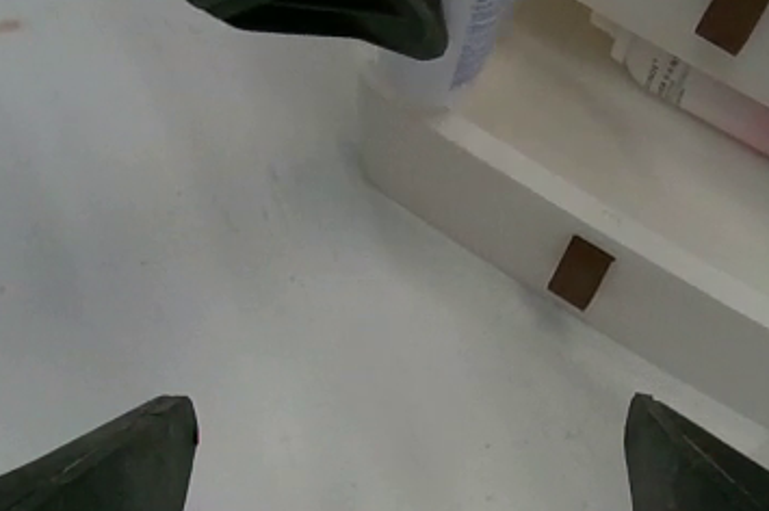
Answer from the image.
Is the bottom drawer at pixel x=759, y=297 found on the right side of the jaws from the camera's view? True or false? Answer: True
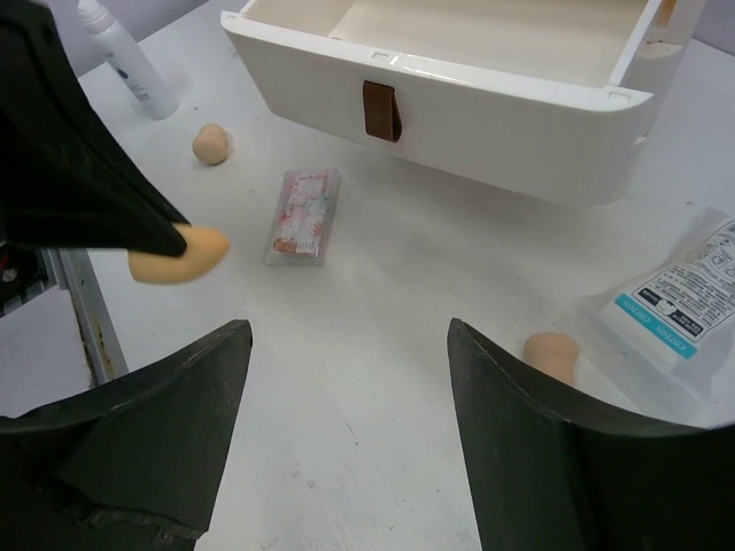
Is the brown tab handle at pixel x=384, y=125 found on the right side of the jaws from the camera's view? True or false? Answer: True
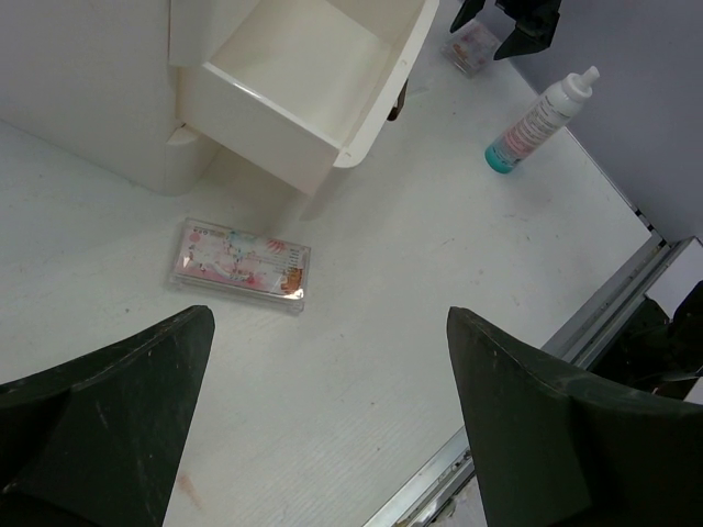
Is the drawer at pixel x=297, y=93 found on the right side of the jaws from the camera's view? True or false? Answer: False
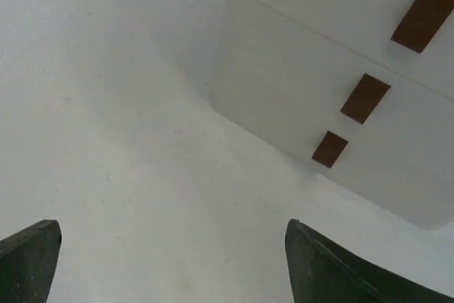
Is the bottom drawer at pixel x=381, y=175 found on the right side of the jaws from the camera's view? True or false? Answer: True
